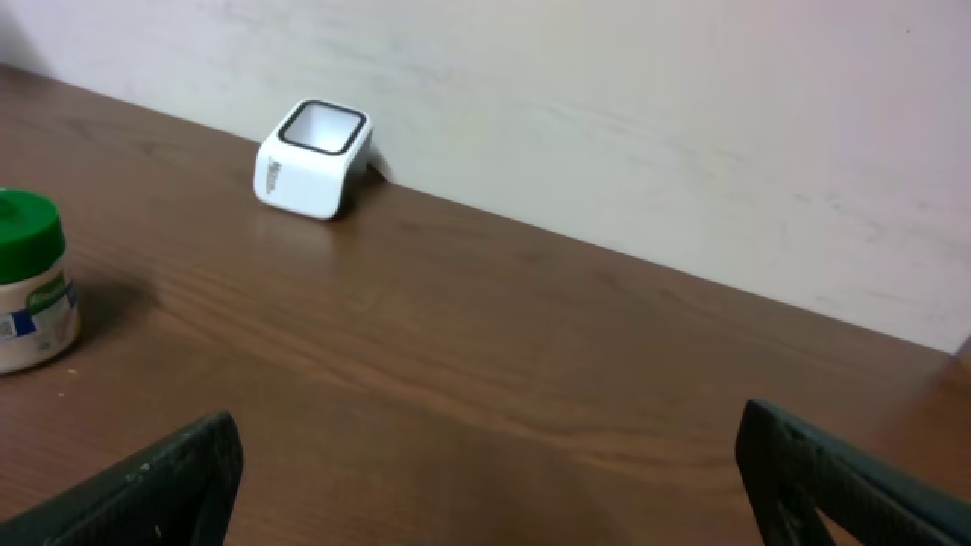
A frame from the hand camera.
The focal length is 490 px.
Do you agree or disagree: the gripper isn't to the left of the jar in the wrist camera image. agree
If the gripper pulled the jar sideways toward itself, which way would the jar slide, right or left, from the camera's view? right
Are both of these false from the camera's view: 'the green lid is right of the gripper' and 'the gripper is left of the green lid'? yes
